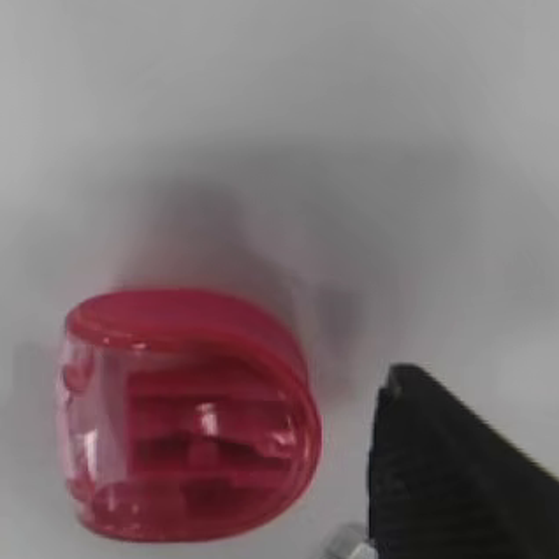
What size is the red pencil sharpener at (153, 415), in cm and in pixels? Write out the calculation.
Physical size ≈ 3.9 cm
Edge pixels: (58, 415), (317, 415)
Size in pixels = 317 - 58 = 259 px
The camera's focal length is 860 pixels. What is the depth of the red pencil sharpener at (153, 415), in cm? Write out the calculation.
Distance = focal length × physical size / size in pixels = 860 × 3.9 / 259 = 12.9 cm
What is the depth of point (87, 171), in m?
0.137
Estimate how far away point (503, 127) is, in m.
0.133
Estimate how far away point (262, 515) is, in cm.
13.3
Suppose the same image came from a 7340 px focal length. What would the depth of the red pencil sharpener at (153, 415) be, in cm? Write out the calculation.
Distance = focal length × physical size / size in pixels = 7340 × 3.9 / 259 = 110.5 cm
